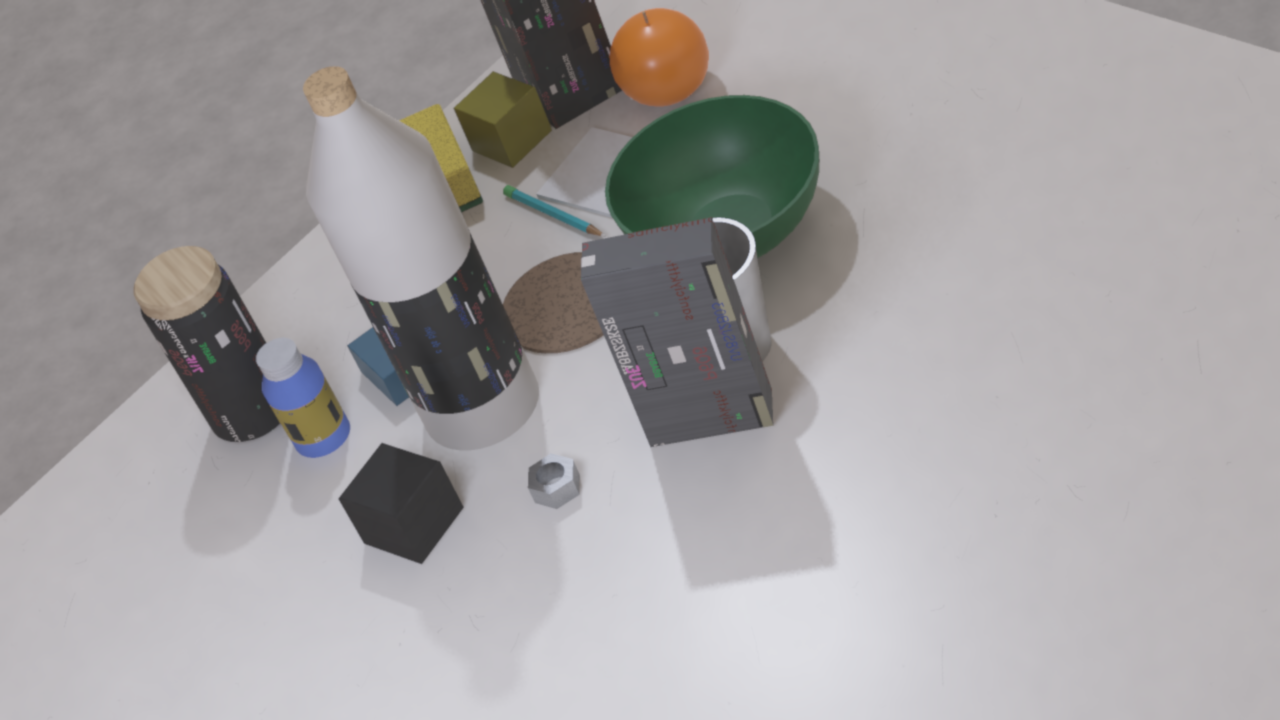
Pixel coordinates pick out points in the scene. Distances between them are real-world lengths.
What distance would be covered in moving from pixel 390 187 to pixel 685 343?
0.219 metres

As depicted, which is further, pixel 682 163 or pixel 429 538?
pixel 682 163

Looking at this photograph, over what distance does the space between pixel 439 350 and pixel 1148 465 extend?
47.6 centimetres

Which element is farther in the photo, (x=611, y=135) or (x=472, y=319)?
(x=611, y=135)

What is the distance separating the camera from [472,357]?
157.9 cm

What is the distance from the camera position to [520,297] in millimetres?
1727

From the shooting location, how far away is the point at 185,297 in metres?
1.602

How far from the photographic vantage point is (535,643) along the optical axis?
1.503 meters

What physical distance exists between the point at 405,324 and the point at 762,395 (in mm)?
245

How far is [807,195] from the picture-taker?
64.71 inches

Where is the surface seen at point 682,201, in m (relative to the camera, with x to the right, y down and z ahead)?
(0.032, -0.120, 1.744)

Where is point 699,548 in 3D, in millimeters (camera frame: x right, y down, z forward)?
(39, 124, 1520)

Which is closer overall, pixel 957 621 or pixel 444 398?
pixel 957 621

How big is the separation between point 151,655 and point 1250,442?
75.1 centimetres

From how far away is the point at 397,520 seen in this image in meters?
1.541

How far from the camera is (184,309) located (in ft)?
5.269

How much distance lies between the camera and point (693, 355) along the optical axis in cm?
152.5

